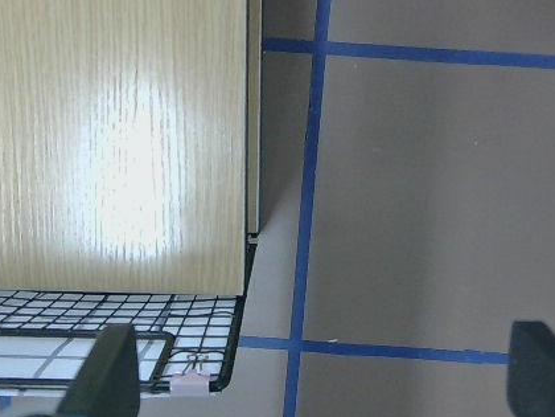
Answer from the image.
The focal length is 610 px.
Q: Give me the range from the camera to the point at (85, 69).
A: Approx. 41.4 centimetres
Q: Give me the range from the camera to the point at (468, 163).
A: Approx. 47.4 centimetres
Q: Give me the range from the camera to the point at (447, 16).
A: Approx. 45.8 centimetres
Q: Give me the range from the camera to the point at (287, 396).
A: Approx. 50.0 centimetres
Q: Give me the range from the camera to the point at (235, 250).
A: Approx. 45.7 centimetres
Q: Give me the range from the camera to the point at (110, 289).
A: Approx. 45.4 centimetres
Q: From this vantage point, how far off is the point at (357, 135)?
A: Approx. 47.0 centimetres
